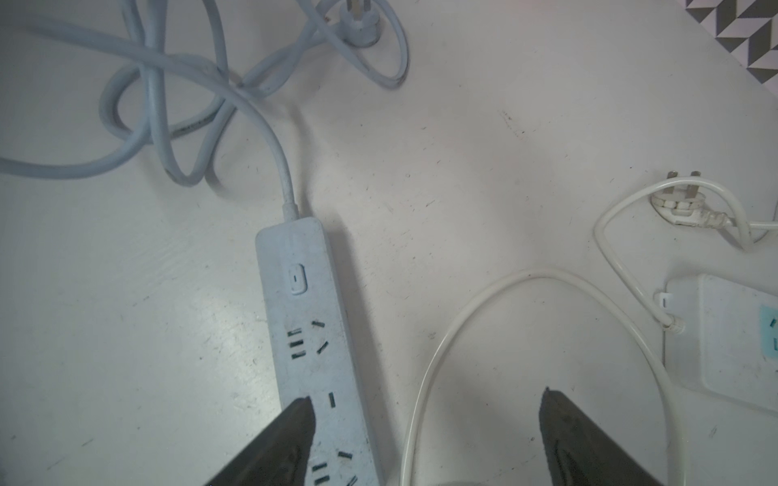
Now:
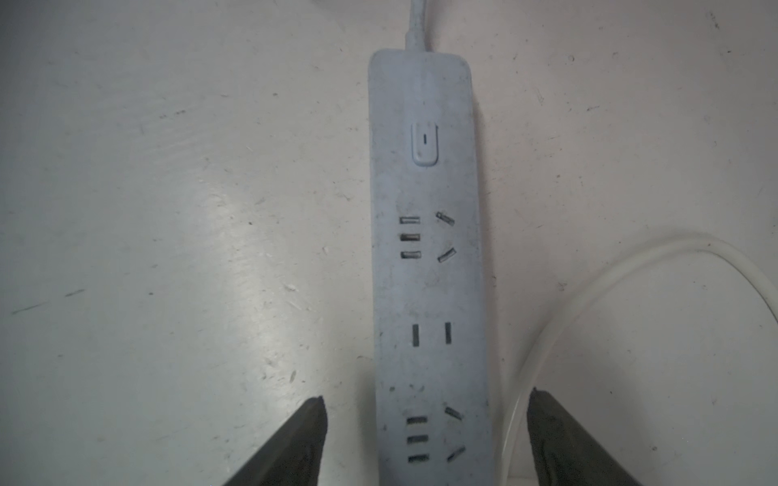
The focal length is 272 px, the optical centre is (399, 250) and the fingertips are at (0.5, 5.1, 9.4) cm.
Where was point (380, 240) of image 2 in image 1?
[276, 351]
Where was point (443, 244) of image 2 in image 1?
[319, 341]
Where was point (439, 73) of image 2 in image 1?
[301, 232]
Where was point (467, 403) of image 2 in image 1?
[352, 445]
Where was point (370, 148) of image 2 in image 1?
[263, 293]
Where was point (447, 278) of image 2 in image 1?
[325, 362]
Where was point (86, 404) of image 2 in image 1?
out of view
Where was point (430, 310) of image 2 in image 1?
[317, 388]
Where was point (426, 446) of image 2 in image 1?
[328, 483]
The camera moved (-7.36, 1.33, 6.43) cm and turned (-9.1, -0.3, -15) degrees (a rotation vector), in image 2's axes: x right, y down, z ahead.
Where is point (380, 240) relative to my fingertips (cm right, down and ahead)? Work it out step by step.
Same point in image 1: (276, 351)
Lens distortion: small
Without the rotation = (276, 351) rotated by (9.1, 0.3, 15) degrees = (266, 271)
Shift in x = 266 - 380 = -114 px
Pixels from centre = 266 - 399 = -133 px
Depth = (focal length * move right - pixels from centre * move ahead) / shift = (272 * (-7.36) - (-133) * 6.43) / (-114) = (-2001.92 - (-855.19)) / (-114) = -1146.73 / (-114) = 10.1 cm
Right of the camera = (x - centre x) * depth / focal length = (380 - 399) * 10.1 / 272 = -0.7 cm
Down from the camera = (y - centre y) * depth / focal length = (240 - 250) * 10.1 / 272 = -0.4 cm
Offset = (right, down, depth) - fingertips = (-0.7, -0.4, 10.1) - (0.5, 5.1, 9.4) = (-1.2, -5.5, 0.7) cm
If I closed now, would that point be between the fingertips? no
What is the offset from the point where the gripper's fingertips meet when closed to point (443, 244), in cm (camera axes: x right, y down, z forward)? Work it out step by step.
Same point in image 1: (319, 341)
Lens distortion: small
Without the rotation = (319, 341) rotated by (9.1, 0.3, 15) degrees = (309, 273)
Shift in x = 309 - 443 = -134 px
Pixels from centre = 309 - 399 = -90 px
Depth = (focal length * move right - pixels from centre * move ahead) / shift = (272 * (-7.36) - (-90) * 6.43) / (-134) = (-2001.92 - (-578.7)) / (-134) = -1423.22 / (-134) = 10.6 cm
Right of the camera = (x - centre x) * depth / focal length = (443 - 399) * 10.6 / 272 = 1.7 cm
Down from the camera = (y - centre y) * depth / focal length = (244 - 250) * 10.6 / 272 = -0.2 cm
Offset = (right, down, depth) - fingertips = (1.7, -0.2, 10.6) - (0.5, 5.1, 9.4) = (1.2, -5.3, 1.2) cm
If I closed now, would that point be between the fingertips? no
